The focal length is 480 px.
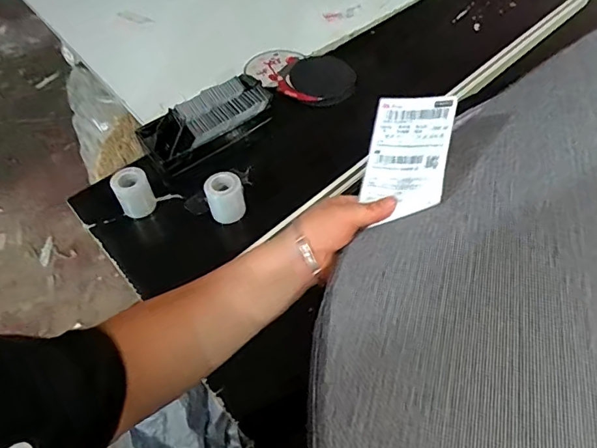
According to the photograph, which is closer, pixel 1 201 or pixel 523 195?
pixel 523 195

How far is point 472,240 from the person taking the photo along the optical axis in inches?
14.74

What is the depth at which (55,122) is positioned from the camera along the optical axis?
2.019m

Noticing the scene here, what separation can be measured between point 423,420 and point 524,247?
0.152 meters

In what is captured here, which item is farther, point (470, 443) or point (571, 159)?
point (571, 159)

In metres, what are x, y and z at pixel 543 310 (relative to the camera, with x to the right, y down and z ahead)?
(0.161, 0.057, 0.312)

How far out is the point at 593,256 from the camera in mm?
330

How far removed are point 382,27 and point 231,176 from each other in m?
0.593

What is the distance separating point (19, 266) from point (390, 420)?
161.8 centimetres

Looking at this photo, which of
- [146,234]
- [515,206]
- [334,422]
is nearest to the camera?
[334,422]

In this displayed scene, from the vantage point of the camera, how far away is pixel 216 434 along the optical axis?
46.75 inches

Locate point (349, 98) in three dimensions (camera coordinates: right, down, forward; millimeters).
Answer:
(99, -244, 925)

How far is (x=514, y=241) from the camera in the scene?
35.8 cm

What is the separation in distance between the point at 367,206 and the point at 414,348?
0.513 ft

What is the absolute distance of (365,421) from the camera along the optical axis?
0.946 feet

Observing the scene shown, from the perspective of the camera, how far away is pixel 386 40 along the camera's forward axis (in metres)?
1.027

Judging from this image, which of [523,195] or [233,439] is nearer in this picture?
[523,195]

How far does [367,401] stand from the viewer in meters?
0.298

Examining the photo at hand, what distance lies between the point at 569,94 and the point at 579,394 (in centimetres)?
35.3

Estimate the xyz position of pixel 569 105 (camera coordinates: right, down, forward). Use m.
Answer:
(0.276, -0.121, 0.484)

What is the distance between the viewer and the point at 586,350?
0.286 metres

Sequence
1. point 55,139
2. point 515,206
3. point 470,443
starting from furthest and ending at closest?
point 55,139 → point 515,206 → point 470,443

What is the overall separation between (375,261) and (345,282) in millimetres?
32
